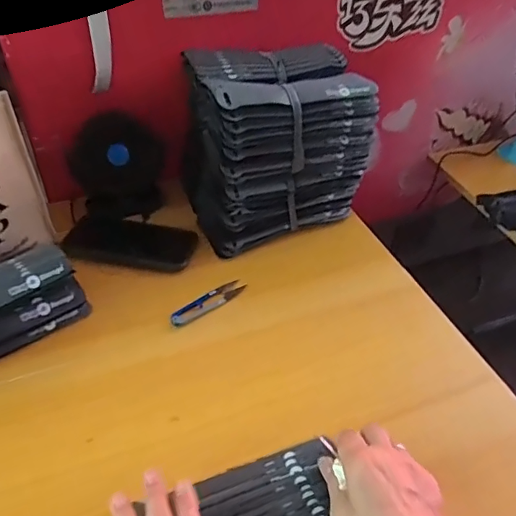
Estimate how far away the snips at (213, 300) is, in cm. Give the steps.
Edges: (171, 324), (245, 284)
Real span ≈ 10.0 cm
Apparent span = √((245 - 171)² + (324 - 284)²) = 84 px
Focal length ≈ 500 px
Depth = focal length · real span / apparent span = 500 · 10.0 / 84 = 59.5 cm
